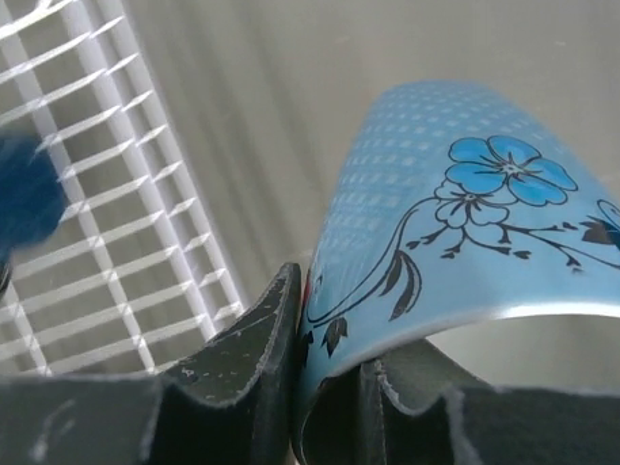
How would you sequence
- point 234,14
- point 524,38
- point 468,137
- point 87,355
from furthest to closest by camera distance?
point 87,355, point 234,14, point 524,38, point 468,137

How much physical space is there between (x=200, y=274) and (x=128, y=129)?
126 millimetres

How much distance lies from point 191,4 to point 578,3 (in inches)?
10.68

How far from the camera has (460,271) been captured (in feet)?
0.28

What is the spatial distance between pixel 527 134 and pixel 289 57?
0.29m

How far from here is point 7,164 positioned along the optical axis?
0.34m

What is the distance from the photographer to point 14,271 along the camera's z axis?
0.46 m

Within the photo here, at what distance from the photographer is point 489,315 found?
0.08m

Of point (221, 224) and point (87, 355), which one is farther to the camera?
point (87, 355)

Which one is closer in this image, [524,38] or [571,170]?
[571,170]

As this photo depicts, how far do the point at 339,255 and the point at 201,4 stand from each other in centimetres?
33.9

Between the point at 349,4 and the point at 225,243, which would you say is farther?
the point at 225,243

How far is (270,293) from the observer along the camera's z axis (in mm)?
118

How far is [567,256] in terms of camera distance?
0.273ft

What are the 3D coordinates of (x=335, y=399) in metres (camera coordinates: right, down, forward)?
(0.005, 0.030, 0.096)

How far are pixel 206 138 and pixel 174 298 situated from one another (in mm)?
131

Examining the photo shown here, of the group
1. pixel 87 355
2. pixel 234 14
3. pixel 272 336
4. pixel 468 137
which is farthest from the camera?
pixel 87 355

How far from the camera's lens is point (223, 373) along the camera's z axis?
0.08 meters

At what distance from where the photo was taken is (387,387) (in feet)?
0.23

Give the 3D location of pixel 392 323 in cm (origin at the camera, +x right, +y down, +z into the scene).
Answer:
(1.3, 1.4, 8.4)

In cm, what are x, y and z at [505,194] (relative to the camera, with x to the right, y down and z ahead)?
(3.6, -0.7, 9.7)

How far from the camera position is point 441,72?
361mm

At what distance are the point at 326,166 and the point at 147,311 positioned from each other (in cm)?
18.9
